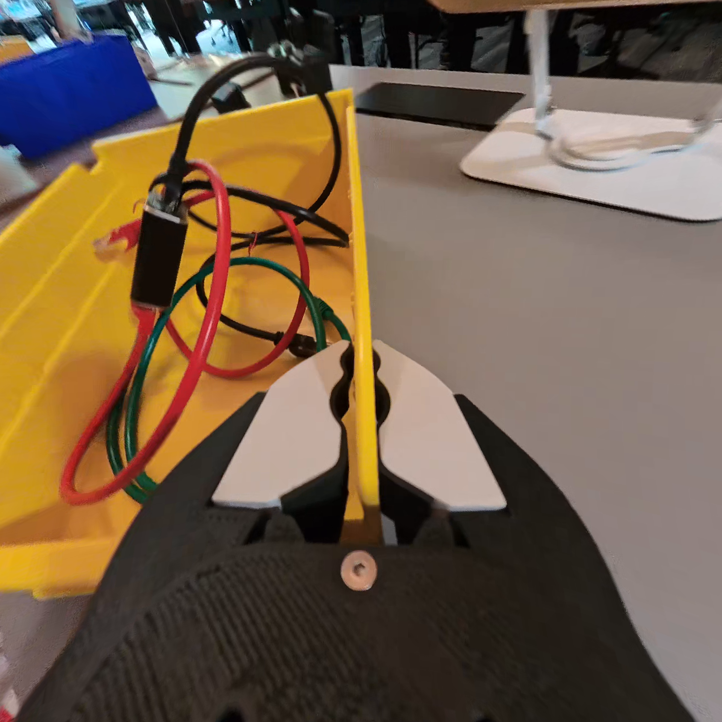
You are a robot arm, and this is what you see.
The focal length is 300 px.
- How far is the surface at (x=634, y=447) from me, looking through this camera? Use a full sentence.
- From the viewpoint of this photo, the surface at (x=634, y=447) is 15.8cm away.
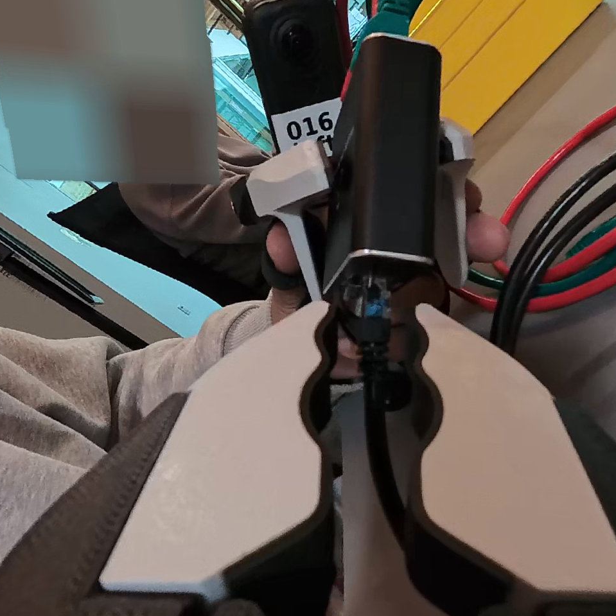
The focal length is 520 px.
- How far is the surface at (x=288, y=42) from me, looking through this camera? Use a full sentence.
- From the viewpoint of this photo, the surface at (x=288, y=42) is 25.7cm away.
